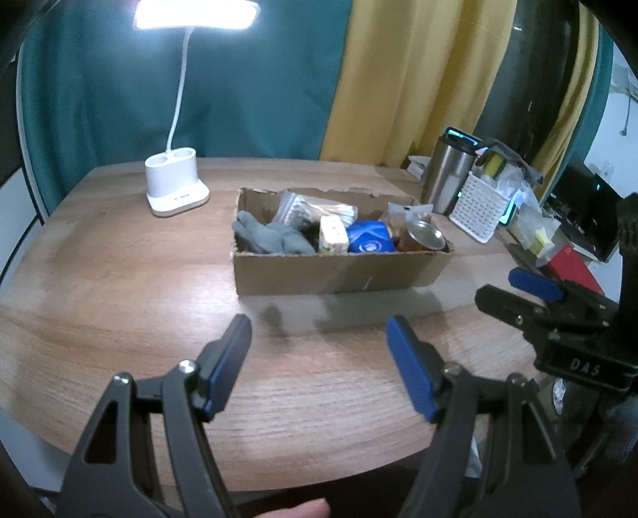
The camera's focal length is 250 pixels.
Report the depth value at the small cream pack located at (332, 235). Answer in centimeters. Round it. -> It's 25 centimeters away.
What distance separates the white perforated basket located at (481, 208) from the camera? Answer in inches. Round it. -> It's roughly 15 inches from the lens.
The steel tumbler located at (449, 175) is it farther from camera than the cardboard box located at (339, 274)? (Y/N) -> Y.
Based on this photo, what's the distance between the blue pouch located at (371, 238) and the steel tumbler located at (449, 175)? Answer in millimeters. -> That's roughly 275 millimeters.
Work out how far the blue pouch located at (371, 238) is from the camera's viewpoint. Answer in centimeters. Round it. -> Approximately 28 centimeters.
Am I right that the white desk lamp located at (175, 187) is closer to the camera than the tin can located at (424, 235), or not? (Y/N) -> N.
